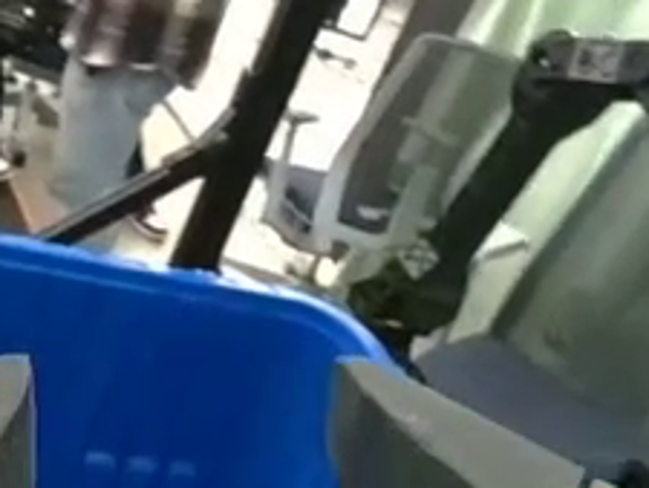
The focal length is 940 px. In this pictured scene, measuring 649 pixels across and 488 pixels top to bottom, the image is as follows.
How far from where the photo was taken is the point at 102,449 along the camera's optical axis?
0.600m

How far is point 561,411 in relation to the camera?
74.63 inches

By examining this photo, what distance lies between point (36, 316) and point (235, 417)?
0.550ft

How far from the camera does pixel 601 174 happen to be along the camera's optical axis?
6.488 feet

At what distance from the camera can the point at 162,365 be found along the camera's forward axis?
595 millimetres

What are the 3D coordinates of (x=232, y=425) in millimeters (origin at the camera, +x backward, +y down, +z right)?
(-642, 125, -65)

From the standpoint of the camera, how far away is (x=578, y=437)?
5.992ft

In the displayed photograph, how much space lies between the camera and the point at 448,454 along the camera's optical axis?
0.275 ft

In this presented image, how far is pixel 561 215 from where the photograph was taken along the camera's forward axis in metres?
2.007

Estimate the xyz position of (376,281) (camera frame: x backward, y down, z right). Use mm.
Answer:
(-1018, 40, 49)

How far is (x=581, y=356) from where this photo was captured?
2013 mm

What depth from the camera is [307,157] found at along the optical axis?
2.811m

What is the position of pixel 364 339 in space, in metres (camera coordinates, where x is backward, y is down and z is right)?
(-0.613, 0.060, 0.022)
